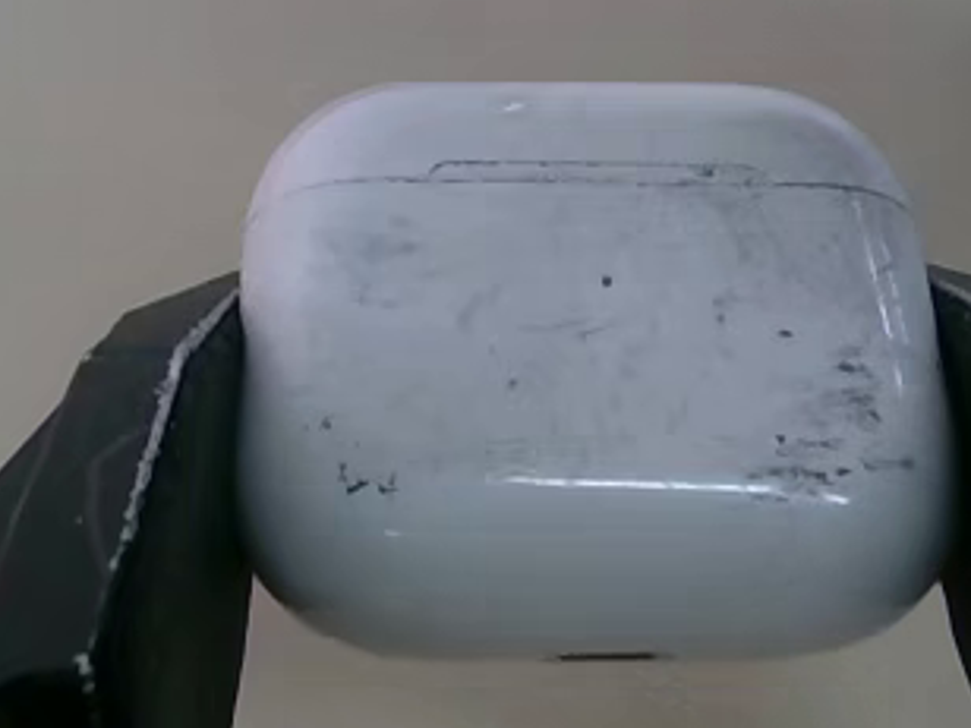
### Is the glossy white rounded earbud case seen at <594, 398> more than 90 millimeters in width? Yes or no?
no

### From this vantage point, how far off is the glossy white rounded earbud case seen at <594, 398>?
I'd estimate 81 millimeters.

